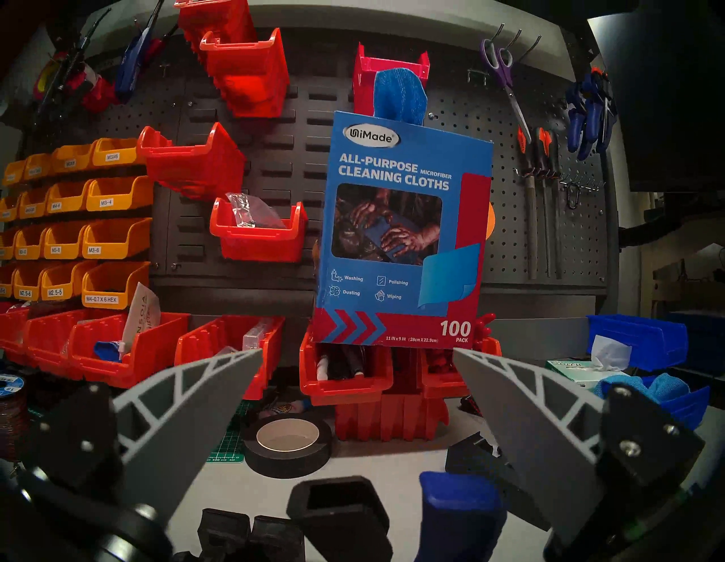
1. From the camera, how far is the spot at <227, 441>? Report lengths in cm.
34.3 cm.
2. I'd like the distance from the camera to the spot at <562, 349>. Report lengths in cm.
50.1 cm.
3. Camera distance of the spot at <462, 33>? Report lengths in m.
0.631 m.
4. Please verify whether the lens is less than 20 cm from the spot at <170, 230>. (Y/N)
N.
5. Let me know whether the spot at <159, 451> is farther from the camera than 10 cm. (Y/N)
N.
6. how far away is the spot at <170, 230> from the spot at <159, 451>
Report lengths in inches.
19.9 in.
